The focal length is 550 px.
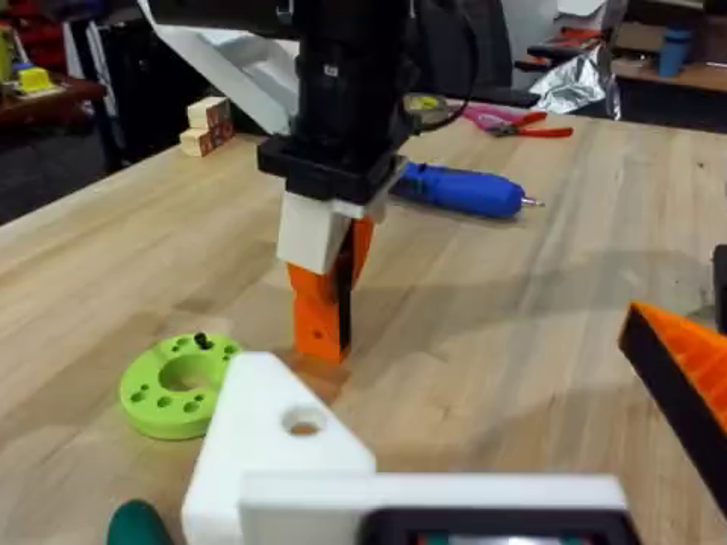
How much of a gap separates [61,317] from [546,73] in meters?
1.448

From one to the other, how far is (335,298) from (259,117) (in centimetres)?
13.3

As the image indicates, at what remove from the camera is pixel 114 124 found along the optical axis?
2509mm

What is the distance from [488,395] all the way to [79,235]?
0.453 metres

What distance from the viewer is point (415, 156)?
0.763 m

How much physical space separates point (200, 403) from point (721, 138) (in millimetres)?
842

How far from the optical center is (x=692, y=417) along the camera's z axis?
0.590 ft

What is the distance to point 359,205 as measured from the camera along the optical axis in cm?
29.3

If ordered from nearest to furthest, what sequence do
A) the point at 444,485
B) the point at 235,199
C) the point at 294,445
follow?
1. the point at 444,485
2. the point at 294,445
3. the point at 235,199

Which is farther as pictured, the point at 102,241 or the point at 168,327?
the point at 102,241

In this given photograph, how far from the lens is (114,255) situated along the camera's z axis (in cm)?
55.2

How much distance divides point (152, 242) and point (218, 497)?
1.631 feet

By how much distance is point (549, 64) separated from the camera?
5.251 feet

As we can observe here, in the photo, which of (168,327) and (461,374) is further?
(168,327)

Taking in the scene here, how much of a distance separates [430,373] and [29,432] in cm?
27.4

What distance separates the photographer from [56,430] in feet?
1.196

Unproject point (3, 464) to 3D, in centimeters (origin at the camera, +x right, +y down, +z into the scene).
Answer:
(-22.3, 11.9, 34.3)

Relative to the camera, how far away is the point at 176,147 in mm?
797

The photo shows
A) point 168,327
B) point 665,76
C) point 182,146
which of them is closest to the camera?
point 168,327

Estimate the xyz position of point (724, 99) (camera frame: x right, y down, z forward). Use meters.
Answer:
(1.151, -0.552, 1.746)

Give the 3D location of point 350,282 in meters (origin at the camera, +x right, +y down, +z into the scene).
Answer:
(-0.009, 0.007, 0.388)

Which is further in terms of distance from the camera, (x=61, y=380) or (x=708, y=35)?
(x=708, y=35)

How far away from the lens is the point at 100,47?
88.81 inches
